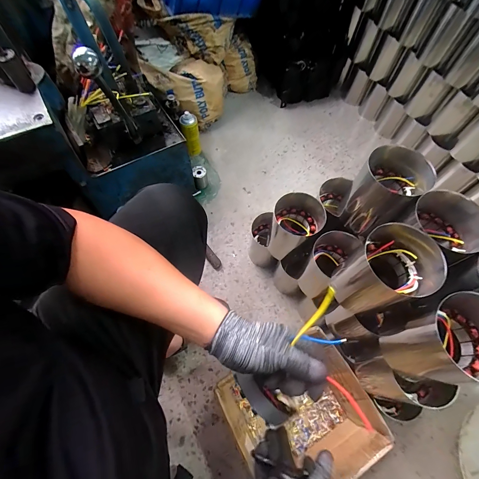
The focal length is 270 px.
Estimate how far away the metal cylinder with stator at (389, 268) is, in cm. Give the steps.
Endpoints: (329, 285), (445, 256)
True span ≈ 22.1 cm
Apparent span = √((445 − 329)² + (285 − 256)²) = 120 px
Depth = focal length × true span ÷ apparent span = 270 × 22.1 ÷ 120 = 49.7 cm
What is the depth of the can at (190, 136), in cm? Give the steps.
Endpoints: (186, 111), (197, 156)
True span ≈ 17.6 cm
Apparent span = √((197 − 186)² + (156 − 111)²) = 46 px
Depth = focal length × true span ÷ apparent span = 270 × 17.6 ÷ 46 = 103.3 cm
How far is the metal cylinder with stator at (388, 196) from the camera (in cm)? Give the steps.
Endpoints: (344, 224), (423, 155)
True span ≈ 22.1 cm
Apparent span = √((423 − 344)² + (224 − 155)²) = 105 px
Depth = focal length × true span ÷ apparent span = 270 × 22.1 ÷ 105 = 56.8 cm
